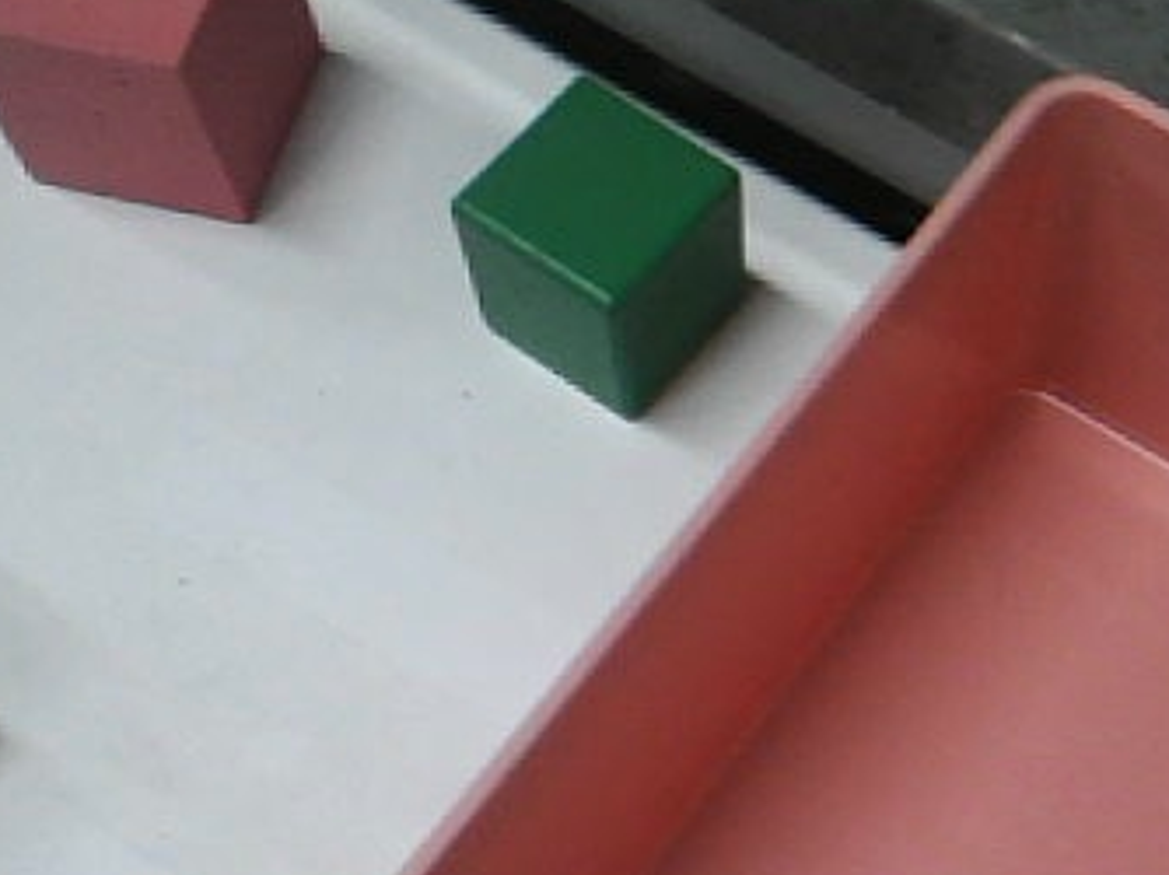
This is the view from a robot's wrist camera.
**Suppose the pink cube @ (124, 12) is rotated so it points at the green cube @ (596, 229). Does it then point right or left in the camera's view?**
right

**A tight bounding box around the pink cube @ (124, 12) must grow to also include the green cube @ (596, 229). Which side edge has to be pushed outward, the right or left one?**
right

